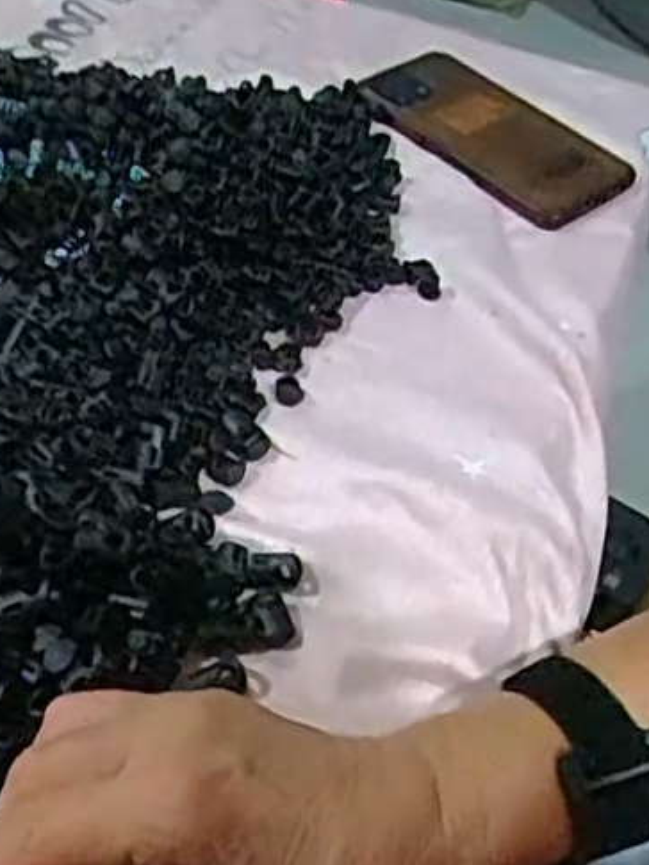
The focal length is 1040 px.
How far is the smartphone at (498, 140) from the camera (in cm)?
60.7
